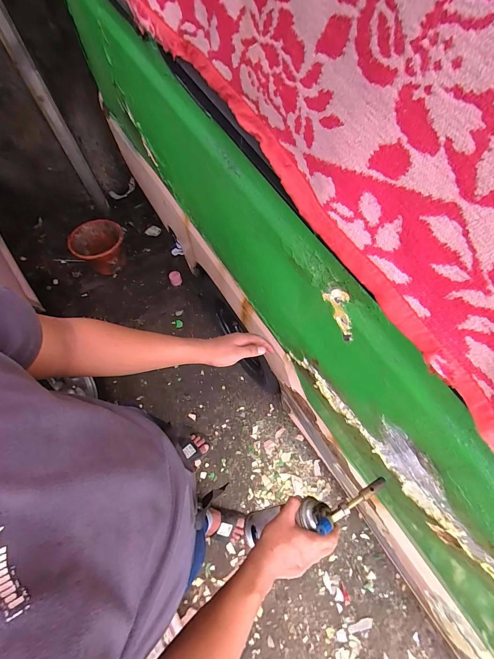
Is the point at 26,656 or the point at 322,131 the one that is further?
the point at 322,131

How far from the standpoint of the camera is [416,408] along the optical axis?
1.199 feet

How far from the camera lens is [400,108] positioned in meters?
0.217

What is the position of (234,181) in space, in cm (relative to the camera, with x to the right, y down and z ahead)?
(-2.0, -23.6, 45.7)

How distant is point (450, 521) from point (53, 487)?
0.517 metres

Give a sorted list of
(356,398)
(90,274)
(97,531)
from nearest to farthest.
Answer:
(97,531)
(356,398)
(90,274)

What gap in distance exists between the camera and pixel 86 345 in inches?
15.71

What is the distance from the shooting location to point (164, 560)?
0.975 feet

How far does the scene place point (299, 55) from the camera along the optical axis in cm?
26.9

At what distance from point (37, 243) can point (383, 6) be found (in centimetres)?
187.5

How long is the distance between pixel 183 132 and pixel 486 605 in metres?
1.866

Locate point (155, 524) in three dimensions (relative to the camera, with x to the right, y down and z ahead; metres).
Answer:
(-0.094, 0.201, 0.295)

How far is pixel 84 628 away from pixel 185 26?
23.43 inches

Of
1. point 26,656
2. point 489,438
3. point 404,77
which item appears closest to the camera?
point 26,656

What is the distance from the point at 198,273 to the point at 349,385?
833 mm

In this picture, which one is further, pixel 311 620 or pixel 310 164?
pixel 311 620

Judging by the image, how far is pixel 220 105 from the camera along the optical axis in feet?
1.241

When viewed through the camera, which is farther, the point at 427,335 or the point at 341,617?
the point at 341,617

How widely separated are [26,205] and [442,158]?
1893 mm

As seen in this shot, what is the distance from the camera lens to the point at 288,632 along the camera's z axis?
3.336ft

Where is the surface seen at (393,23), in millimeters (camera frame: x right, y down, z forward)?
(102, -213, 199)

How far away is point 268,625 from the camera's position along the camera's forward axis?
102.6 cm

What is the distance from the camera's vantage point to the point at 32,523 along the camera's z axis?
0.186m
